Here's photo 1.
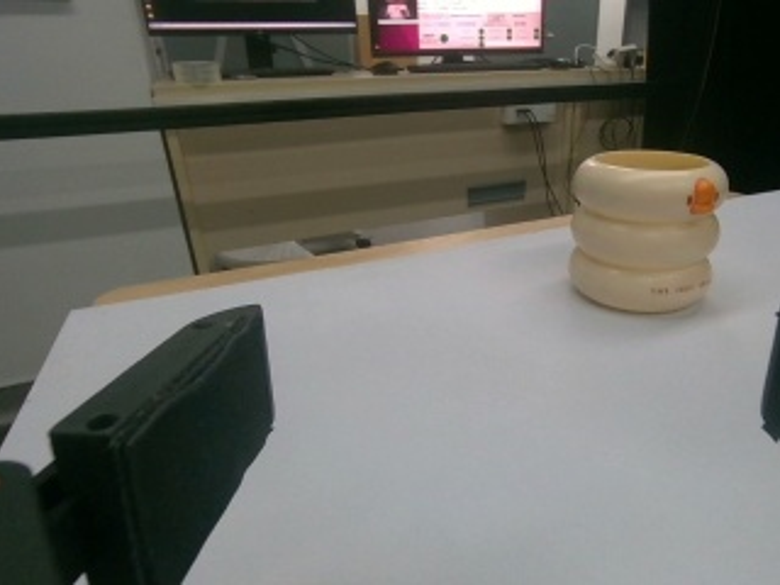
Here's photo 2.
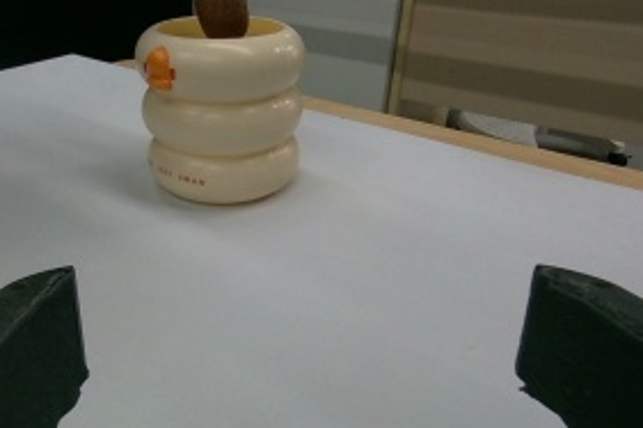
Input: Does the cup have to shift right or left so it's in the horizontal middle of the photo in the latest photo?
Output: right
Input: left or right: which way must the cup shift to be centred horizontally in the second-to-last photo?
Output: left
